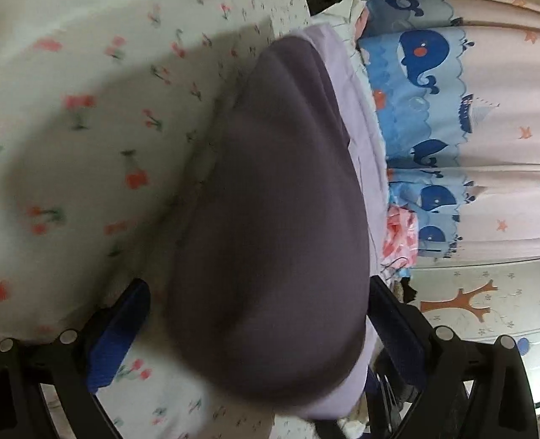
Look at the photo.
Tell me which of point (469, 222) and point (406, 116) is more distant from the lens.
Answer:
point (469, 222)
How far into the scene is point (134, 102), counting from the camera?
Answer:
roughly 92 mm
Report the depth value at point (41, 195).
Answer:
roughly 58 mm
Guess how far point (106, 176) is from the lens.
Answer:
roughly 84 mm
